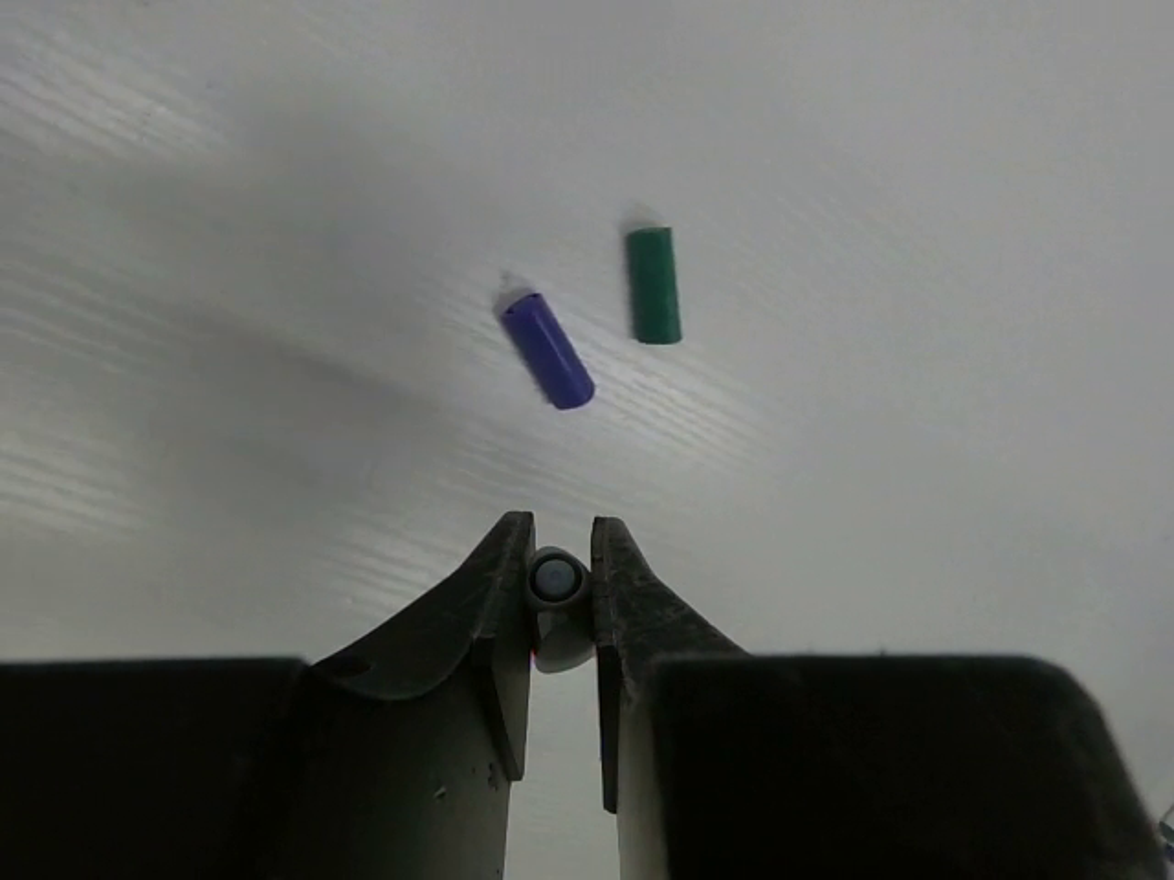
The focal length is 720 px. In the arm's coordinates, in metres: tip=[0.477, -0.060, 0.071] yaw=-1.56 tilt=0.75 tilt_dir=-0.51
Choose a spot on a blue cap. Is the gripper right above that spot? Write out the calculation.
Blue cap: at (527, 319)
Where the gripper would land: (491, 467)
Gap right in the image ≈ 0.008 m
Gap up in the image ≈ 0.039 m
Image right, in the arm's axes = (cos(yaw), sin(yaw)) = (cos(-1.56), sin(-1.56)) = (0.011, -1.000)
Image up, in the arm's axes = (-sin(yaw), cos(yaw)) = (1.000, 0.011)
Move = gap right * image right + gap up * image up = 0.008 * (0.011, -1.000) + 0.039 * (1.000, 0.011) = (0.039, -0.008) m
Goal = tip + move = (0.477, -0.060) + (0.039, -0.008) = (0.516, -0.068) m
Length of the move = sqrt(0.039^2 + (-0.008)^2) = 0.040 m
Lined up (within 0.02 m)? 0.040 >= 0.02, so no
